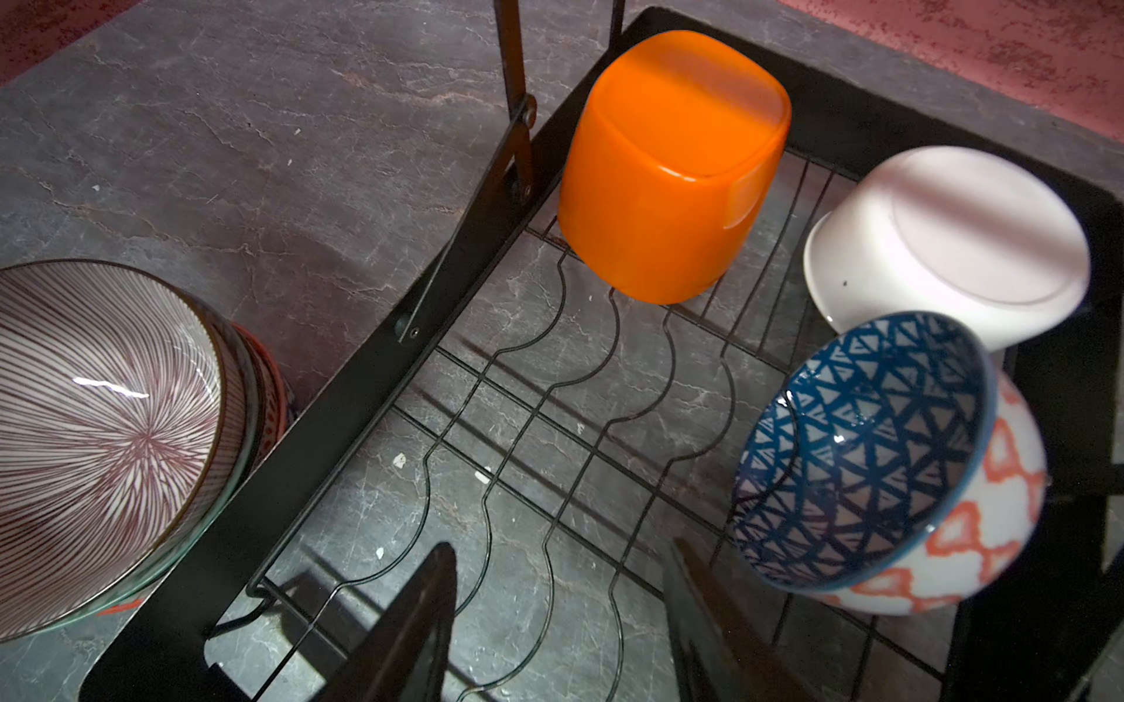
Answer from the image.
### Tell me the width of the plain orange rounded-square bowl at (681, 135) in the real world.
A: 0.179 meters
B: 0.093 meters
B

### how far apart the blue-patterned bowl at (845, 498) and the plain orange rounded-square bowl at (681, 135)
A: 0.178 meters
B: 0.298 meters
A

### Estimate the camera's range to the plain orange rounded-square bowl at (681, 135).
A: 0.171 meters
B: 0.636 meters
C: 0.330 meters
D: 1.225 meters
A

